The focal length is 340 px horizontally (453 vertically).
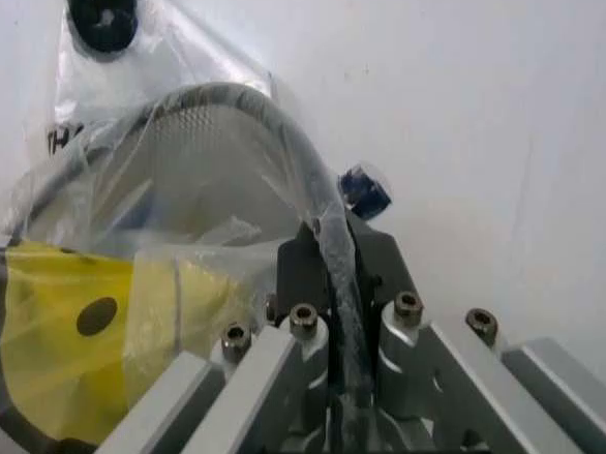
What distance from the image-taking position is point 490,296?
360 mm

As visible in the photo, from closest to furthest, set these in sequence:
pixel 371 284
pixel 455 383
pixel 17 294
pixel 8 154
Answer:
pixel 455 383
pixel 371 284
pixel 17 294
pixel 8 154

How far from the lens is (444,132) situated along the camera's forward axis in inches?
12.72

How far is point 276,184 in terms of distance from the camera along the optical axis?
0.149 m

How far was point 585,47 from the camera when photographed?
292mm

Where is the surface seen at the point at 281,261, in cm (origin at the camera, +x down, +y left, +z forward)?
(0.8, 0.7, 10.6)

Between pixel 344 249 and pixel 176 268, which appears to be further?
pixel 176 268

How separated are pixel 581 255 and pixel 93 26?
0.501 meters

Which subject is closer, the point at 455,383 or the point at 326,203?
the point at 455,383

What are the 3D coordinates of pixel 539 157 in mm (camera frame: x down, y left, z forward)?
(-49, -223, 320)

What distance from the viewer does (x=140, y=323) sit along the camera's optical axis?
0.122m

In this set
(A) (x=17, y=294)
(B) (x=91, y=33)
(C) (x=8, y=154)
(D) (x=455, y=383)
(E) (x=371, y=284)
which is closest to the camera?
(D) (x=455, y=383)

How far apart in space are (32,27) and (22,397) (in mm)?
365

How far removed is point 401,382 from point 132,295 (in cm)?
9.9

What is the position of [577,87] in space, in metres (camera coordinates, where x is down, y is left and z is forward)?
(-0.093, -0.244, 0.301)

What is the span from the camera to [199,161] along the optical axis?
0.164 m

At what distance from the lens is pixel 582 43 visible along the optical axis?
29.2 centimetres

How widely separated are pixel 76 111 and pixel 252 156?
259mm

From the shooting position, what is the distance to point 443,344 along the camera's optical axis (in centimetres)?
7.4

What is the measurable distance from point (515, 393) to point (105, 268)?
14.4 centimetres

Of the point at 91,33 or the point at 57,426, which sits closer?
the point at 57,426

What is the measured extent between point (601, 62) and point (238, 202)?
1.090 ft

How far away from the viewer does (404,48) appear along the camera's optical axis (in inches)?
12.12
